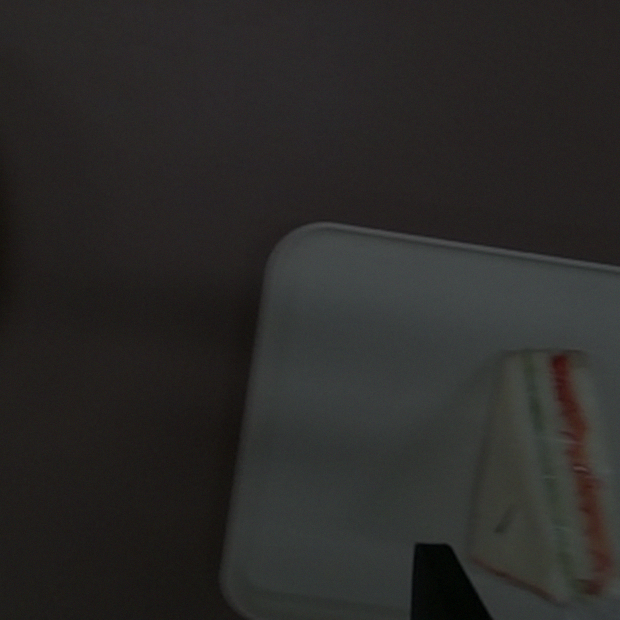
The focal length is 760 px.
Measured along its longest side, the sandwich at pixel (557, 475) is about 5.6 inches.
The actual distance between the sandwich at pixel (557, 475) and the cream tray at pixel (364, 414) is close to 4.6 inches.
